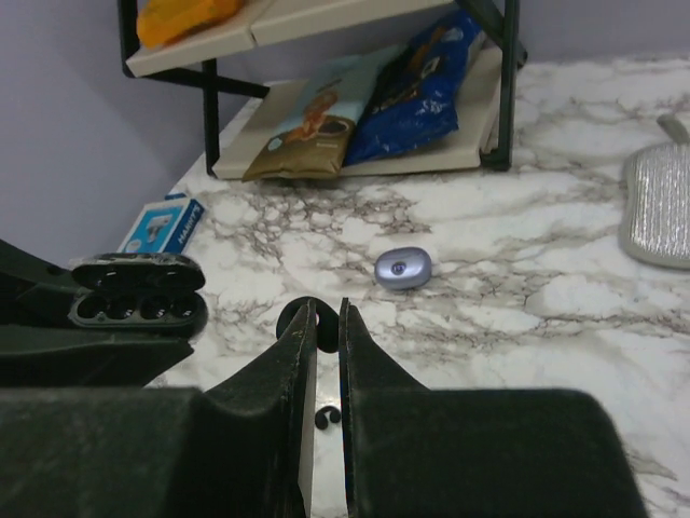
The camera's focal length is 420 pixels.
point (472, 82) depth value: 0.587 metres
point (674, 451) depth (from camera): 0.297 metres
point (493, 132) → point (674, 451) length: 0.382 metres
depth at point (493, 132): 0.531 metres
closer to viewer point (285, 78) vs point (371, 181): Point (371, 181)
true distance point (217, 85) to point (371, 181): 0.355 metres
